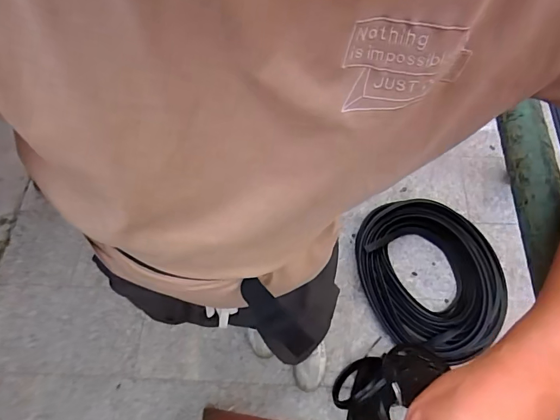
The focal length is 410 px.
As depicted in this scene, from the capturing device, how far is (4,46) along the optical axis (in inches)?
8.76

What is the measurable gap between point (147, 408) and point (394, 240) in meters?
1.02

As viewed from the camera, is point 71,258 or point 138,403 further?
point 71,258

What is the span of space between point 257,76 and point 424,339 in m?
1.31

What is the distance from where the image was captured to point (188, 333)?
1470 mm

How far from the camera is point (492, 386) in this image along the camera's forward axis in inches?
11.52

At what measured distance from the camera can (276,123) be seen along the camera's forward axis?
0.28m

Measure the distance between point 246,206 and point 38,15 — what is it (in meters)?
0.18

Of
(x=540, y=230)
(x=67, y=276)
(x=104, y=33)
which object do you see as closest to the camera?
(x=104, y=33)

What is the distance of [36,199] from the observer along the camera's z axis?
1.72 m

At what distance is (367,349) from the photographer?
4.600 ft

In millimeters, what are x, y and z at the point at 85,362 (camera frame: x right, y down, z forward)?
(-654, 512, 1433)

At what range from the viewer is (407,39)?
0.24m

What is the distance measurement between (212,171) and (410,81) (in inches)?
5.85

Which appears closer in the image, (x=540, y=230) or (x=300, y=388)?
(x=540, y=230)

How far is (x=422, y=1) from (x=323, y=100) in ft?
0.26

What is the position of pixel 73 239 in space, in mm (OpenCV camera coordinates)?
(-825, 118, 1694)

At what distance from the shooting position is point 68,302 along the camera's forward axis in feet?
5.09

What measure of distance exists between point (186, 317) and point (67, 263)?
1.16m

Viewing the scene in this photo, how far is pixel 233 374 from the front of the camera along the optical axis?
54.42 inches

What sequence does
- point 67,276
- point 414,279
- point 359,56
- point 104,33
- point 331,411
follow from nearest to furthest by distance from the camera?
point 104,33 < point 359,56 < point 331,411 < point 414,279 < point 67,276

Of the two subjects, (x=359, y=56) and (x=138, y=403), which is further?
(x=138, y=403)

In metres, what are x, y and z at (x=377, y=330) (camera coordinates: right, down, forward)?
(0.337, 0.415, 1.421)
